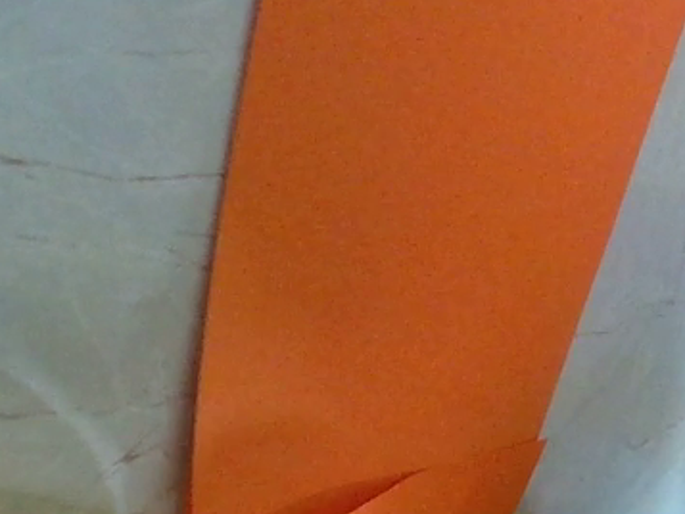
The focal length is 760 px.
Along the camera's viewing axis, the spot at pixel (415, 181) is 10.6 cm out.
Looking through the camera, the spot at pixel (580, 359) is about 17.3 cm away.
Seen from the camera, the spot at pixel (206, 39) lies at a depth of 7.6 cm.
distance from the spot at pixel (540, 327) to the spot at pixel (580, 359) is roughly 3.0 cm
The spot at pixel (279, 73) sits 8.3 cm from the camera.
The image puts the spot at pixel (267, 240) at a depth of 8.9 cm.
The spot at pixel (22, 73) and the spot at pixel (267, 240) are 3.3 cm apart.
